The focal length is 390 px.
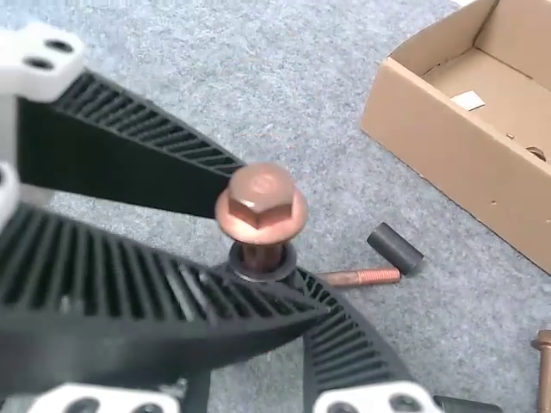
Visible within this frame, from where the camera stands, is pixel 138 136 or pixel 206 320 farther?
pixel 138 136

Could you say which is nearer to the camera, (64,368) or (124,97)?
(64,368)

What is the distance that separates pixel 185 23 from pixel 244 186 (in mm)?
354

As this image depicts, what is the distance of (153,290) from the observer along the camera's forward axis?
0.073 m

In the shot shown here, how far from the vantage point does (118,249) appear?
0.240ft

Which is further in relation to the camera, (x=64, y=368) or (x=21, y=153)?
(x=21, y=153)

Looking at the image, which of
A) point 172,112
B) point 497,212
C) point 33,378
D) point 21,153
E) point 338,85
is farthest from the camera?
point 338,85

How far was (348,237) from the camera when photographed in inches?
10.58

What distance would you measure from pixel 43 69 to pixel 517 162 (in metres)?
0.245

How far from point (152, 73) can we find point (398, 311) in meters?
0.274

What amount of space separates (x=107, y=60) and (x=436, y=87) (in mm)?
293

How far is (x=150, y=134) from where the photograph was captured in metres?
0.097

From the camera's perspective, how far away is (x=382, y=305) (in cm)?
24.6

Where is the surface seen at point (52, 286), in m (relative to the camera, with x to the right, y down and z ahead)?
(-0.037, 0.013, 0.062)

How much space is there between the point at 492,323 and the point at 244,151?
0.681 ft

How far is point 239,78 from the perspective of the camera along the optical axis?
34.3cm

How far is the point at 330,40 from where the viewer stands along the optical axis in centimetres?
38.3

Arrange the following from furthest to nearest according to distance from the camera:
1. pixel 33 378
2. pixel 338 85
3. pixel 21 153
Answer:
pixel 338 85 → pixel 21 153 → pixel 33 378

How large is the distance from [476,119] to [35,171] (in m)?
0.239

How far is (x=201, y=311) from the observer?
0.075m

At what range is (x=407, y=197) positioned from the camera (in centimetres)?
29.2

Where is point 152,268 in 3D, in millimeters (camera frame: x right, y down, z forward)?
(-25, 12, 75)

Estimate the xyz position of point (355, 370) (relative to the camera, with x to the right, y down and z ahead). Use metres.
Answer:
(0.016, 0.036, 0.085)
